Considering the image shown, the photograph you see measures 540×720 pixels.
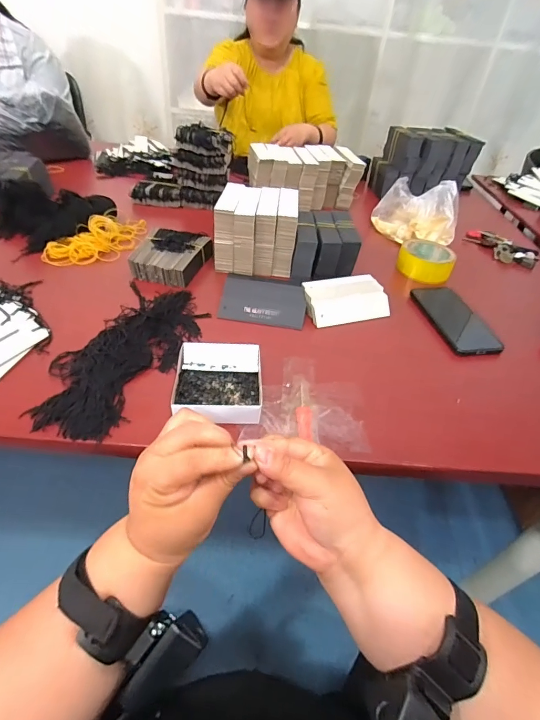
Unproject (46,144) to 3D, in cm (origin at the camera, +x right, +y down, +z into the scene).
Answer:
(-54.9, -53.0, 95.8)

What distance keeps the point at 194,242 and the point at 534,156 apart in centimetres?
148.6

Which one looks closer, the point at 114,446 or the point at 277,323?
the point at 114,446

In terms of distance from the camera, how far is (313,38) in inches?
61.55

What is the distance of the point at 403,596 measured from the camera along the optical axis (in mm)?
279

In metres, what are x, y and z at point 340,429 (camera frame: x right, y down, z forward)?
(0.079, 0.077, 0.435)

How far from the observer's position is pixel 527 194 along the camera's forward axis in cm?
98.8

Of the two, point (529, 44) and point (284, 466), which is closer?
point (284, 466)

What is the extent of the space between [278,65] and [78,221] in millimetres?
1045

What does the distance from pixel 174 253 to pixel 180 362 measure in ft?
0.820

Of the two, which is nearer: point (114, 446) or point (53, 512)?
point (114, 446)

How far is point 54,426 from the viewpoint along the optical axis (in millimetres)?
411

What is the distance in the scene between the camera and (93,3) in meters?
1.422

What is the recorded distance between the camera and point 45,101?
0.927 metres

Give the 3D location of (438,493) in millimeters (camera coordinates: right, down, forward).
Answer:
(512, 405, 1185)

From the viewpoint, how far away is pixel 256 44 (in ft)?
4.129

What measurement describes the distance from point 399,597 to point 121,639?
20.4 centimetres

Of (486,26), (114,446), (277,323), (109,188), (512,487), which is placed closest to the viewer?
(114,446)

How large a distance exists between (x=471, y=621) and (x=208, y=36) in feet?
6.616

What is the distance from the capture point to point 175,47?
1552 millimetres

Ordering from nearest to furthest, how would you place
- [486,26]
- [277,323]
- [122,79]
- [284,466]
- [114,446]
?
[284,466] < [114,446] < [277,323] < [486,26] < [122,79]

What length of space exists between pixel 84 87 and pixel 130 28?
0.296 metres

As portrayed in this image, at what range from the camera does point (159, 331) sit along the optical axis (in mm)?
529
